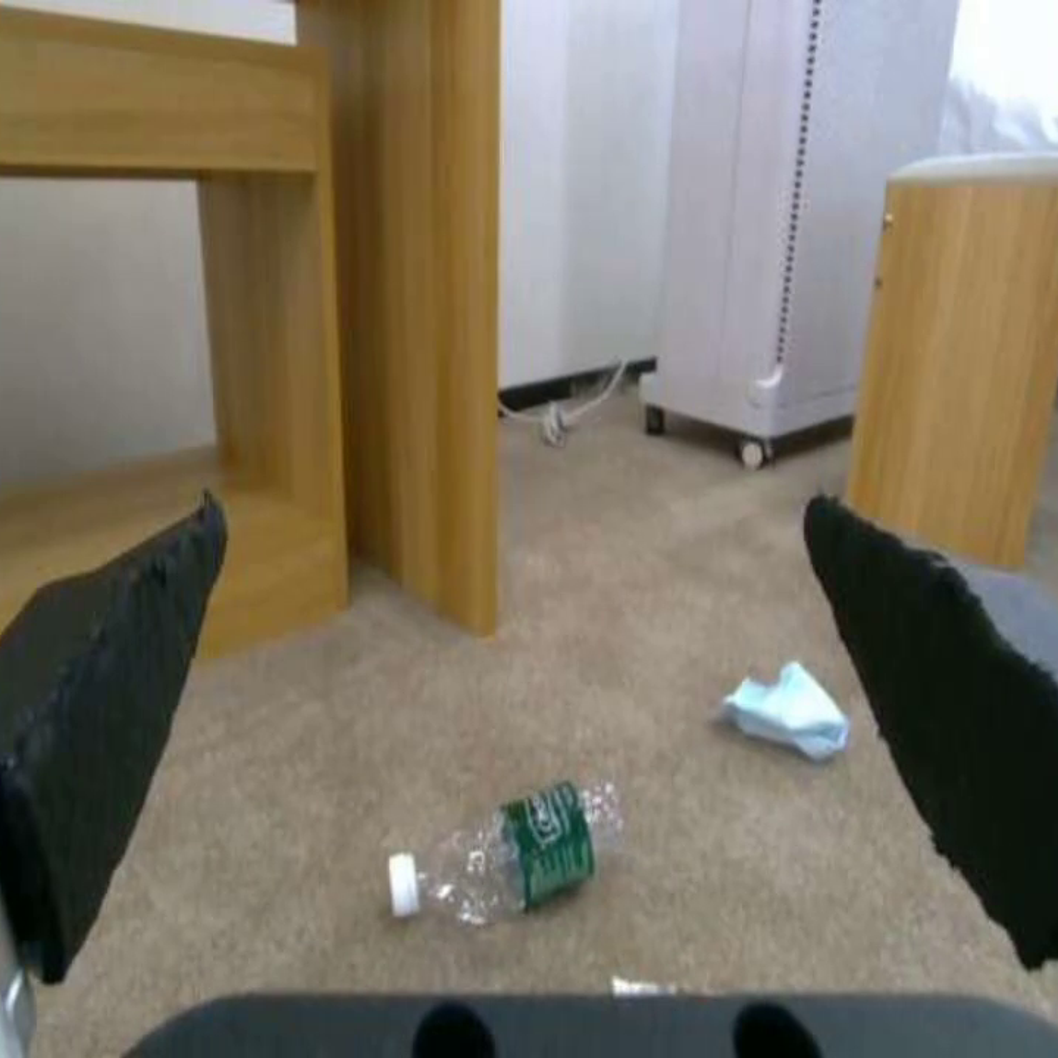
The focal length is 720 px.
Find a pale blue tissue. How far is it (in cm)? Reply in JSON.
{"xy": [792, 710], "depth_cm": 54.1}
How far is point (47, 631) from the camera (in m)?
0.092
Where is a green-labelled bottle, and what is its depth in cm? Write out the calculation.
Pixel: (512, 860)
Opposite edges: (391, 913), (619, 811)
Size in the image = √((619 − 391)² + (913 − 811)²) = 250 px
Actual size ≈ 15.2 cm
Depth = focal length × actual size / size in the image = 720 × 15.2 / 250 = 43.8 cm
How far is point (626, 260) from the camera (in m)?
1.588
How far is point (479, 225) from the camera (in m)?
0.627
